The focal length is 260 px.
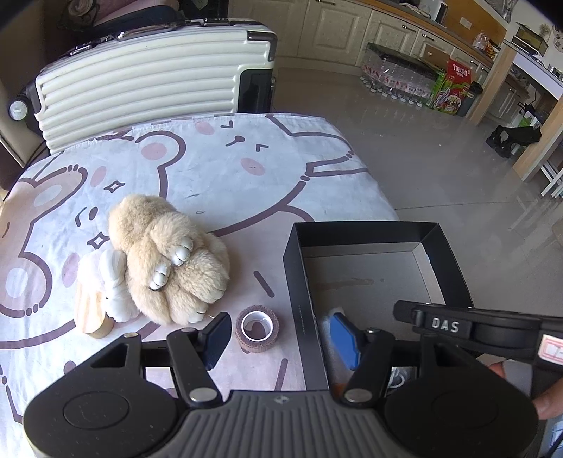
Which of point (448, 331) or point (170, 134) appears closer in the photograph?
point (448, 331)

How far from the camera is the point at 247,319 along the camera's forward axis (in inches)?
9.88

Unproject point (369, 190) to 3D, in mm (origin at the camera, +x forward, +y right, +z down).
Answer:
(404, 145, -111)

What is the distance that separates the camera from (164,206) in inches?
9.90

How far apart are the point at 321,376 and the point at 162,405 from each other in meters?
0.176

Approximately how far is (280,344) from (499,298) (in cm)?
70.8

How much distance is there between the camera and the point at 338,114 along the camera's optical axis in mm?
887

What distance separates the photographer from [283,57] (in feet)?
3.412

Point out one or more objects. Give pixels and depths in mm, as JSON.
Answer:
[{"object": "tape roll", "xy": [257, 327], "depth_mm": 267}, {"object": "bear-print cloth", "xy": [218, 176], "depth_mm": 370}, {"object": "black box", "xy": [299, 282], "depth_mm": 243}, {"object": "beige plush toy", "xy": [168, 267], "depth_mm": 226}, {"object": "ribbed cream suitcase", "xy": [147, 88], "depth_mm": 352}]

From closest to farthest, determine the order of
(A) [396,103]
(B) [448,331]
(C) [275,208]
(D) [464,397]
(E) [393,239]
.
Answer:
(D) [464,397]
(B) [448,331]
(E) [393,239]
(C) [275,208]
(A) [396,103]

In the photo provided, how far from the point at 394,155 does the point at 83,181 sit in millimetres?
884

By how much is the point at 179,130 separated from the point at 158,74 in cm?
12.0

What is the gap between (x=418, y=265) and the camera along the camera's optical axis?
0.337m

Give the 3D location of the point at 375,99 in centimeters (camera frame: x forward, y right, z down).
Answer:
(105.8, 46.5, -77.4)

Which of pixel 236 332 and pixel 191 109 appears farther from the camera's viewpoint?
pixel 191 109

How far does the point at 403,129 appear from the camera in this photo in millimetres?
937

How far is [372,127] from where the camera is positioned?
879mm

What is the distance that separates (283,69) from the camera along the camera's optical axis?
3.529 feet
